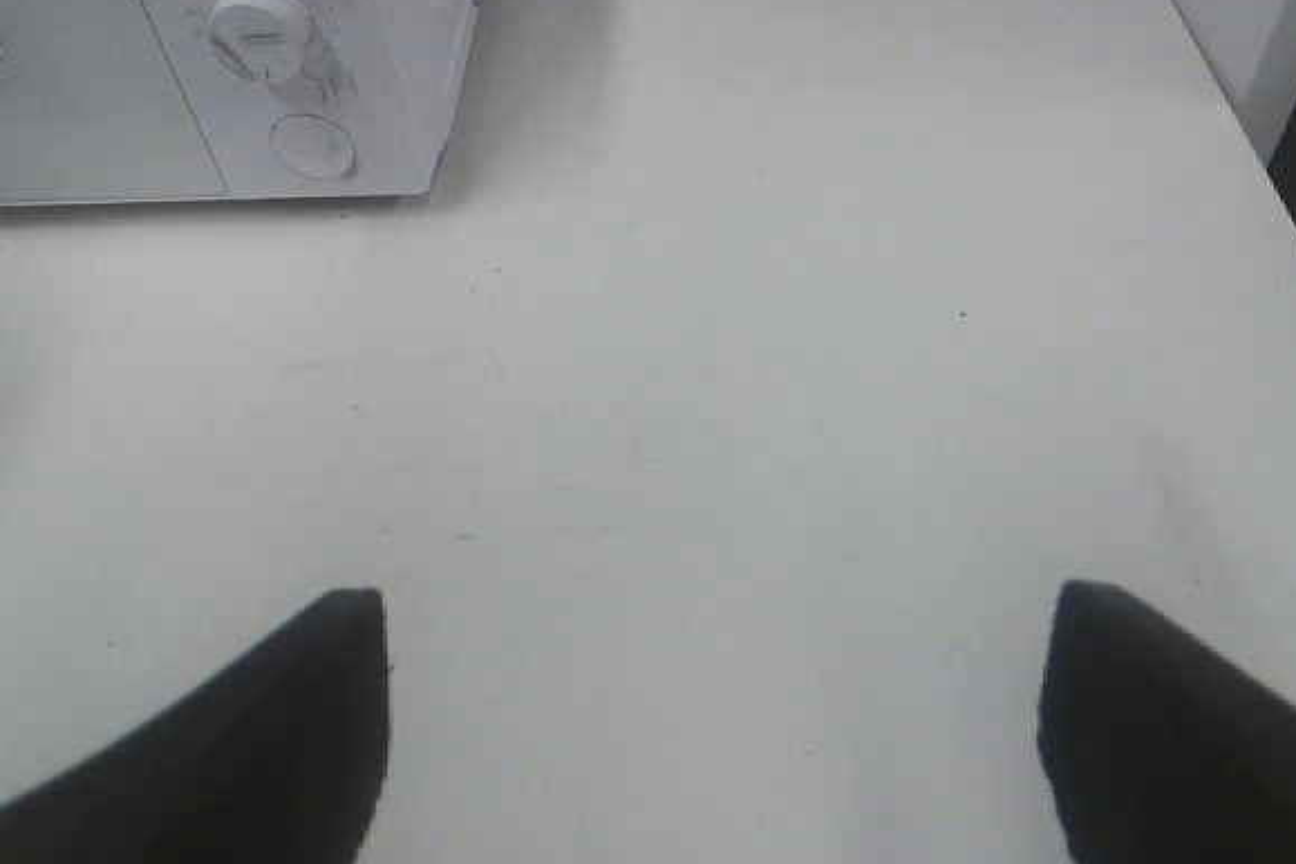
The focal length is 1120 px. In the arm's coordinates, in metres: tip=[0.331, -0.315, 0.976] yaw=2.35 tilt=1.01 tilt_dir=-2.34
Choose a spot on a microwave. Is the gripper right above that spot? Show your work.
Microwave: at (216, 39)
Spot straight below the gripper: below the image
Error right in the image ≈ -0.193 m
Error up in the image ≈ 0.324 m
Image right, in the arm's axes = (cos(yaw), sin(yaw)) = (cos(2.35), sin(2.35)) = (-0.703, 0.711)
Image up, in the arm's axes = (-sin(yaw), cos(yaw)) = (-0.711, -0.703)
Move = error right × image right + error up × image up = -0.193 × (-0.703, 0.711) + 0.324 × (-0.711, -0.703) = (-0.095, -0.365) m
Target = tip + move = (0.331, -0.315) + (-0.095, -0.365) = (0.236, -0.680) m
Length of the move = √((-0.095)² + (-0.365)²) = 0.377 m
Lined up (within 0.02 m)? 0.377 ≥ 0.02, so no
